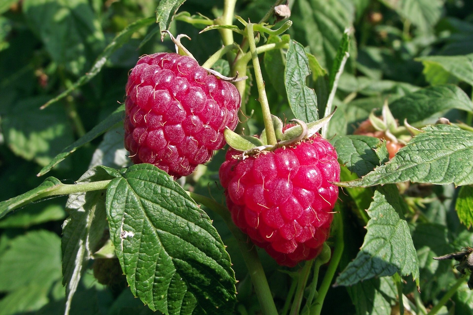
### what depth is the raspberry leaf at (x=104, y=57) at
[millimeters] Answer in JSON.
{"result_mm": 133}

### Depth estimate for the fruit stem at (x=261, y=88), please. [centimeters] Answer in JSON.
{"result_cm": 10.2}

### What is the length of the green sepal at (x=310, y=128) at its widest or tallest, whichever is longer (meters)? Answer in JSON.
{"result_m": 0.011}

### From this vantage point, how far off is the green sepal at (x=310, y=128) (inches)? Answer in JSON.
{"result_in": 4.1}

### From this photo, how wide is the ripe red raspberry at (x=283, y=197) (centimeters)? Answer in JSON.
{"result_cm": 1.9}

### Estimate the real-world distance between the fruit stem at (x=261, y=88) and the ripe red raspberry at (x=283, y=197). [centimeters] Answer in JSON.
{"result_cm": 1.8}

